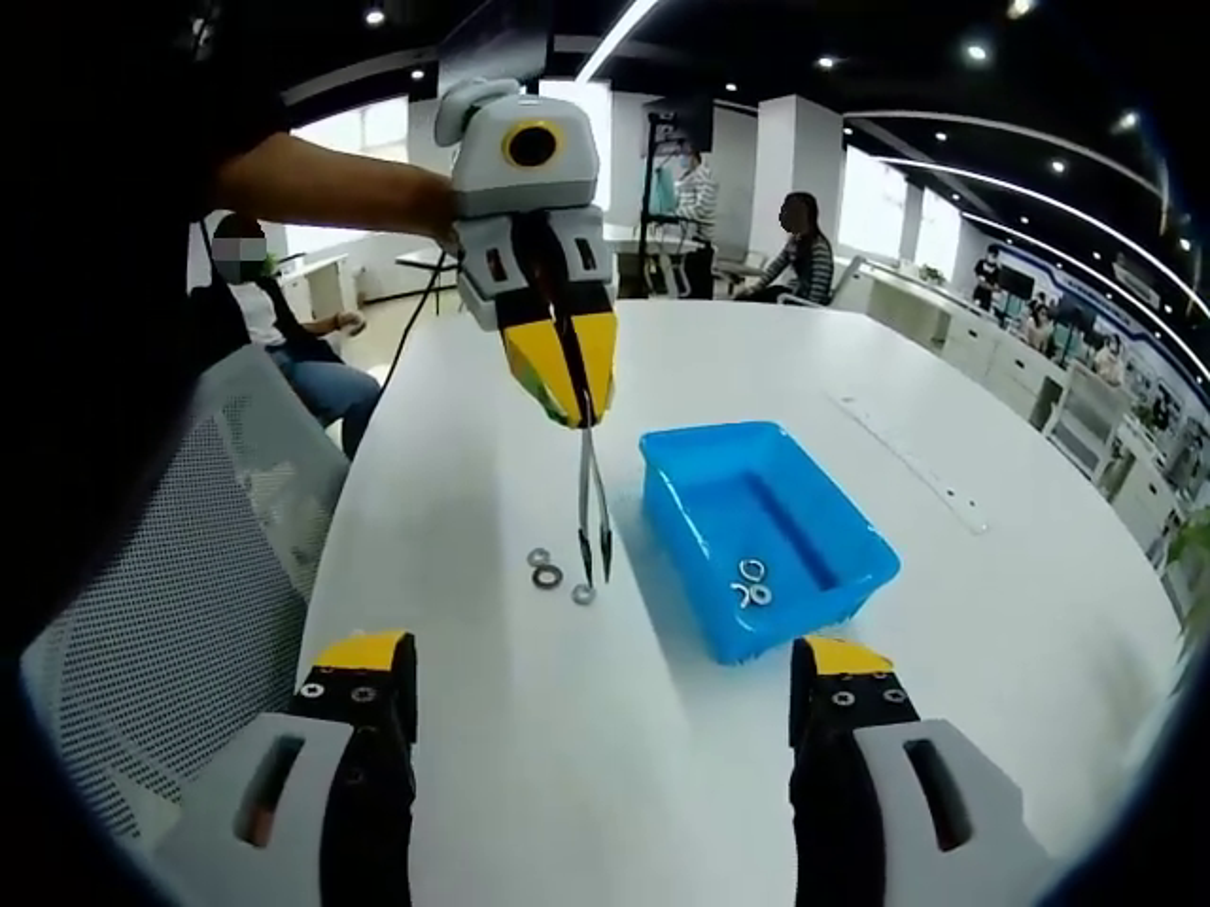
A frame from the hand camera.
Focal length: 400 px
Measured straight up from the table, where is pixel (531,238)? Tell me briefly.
It's 192 mm up.

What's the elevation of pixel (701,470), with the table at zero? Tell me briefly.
It's 16 mm up.

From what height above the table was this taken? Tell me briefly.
The camera is at 210 mm.

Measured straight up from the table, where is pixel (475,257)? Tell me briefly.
Its height is 187 mm.

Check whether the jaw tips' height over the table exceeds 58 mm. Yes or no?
Yes

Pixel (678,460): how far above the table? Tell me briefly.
It's 29 mm up.

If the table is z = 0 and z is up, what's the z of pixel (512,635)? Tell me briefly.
Its height is 0 mm.

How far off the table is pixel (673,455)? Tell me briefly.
It's 34 mm up.

